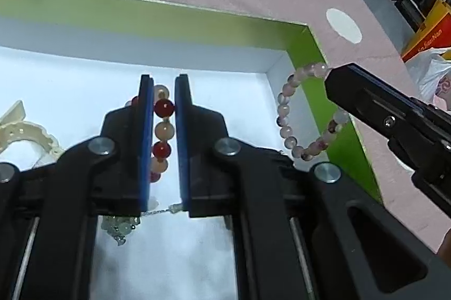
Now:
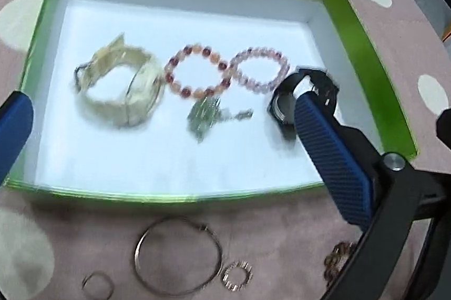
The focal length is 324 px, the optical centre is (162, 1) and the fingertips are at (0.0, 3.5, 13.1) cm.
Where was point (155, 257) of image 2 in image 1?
out of view
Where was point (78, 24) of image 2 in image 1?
out of view
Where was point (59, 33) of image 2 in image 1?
out of view
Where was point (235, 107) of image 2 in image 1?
[167, 198]
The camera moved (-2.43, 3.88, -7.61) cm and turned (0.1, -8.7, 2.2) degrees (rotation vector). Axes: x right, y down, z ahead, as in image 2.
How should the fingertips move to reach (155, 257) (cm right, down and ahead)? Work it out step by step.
Same point in image 1: out of view, so can't triangulate
Estimated depth ≈ 16.3 cm
Right of the camera ≈ -0.4 cm
Down from the camera ≈ 16.9 cm
From the fingertips = (right, down, depth) − fingertips = (-0.4, 16.9, 16.3) − (0.0, 3.5, 13.1) = (-0.4, 13.4, 3.2) cm
Is that point where the fingertips would close? no
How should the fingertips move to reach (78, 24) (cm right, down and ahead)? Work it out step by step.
Same point in image 1: out of view, so can't triangulate
Estimated depth ≈ 29.3 cm
Right of the camera ≈ -7.8 cm
Down from the camera ≈ 2.1 cm
From the fingertips = (right, down, depth) − fingertips = (-7.8, 2.1, 29.3) − (0.0, 3.5, 13.1) = (-7.8, -1.4, 16.2) cm
Is that point where the fingertips would close? no
